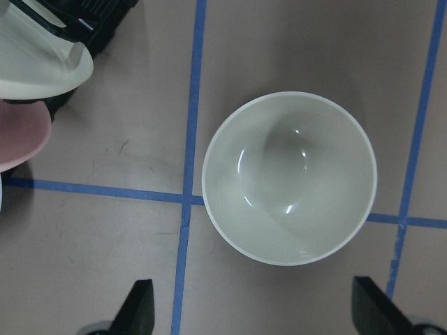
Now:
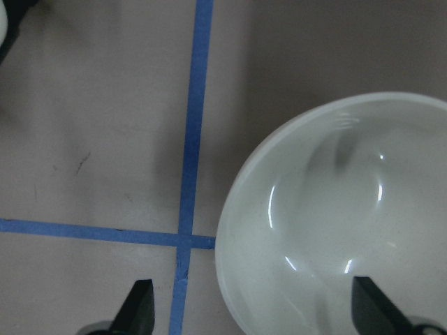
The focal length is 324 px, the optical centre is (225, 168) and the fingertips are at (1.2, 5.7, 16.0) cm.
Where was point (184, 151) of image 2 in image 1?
[186, 138]
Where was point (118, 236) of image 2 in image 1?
[144, 195]
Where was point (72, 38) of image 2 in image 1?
[120, 71]
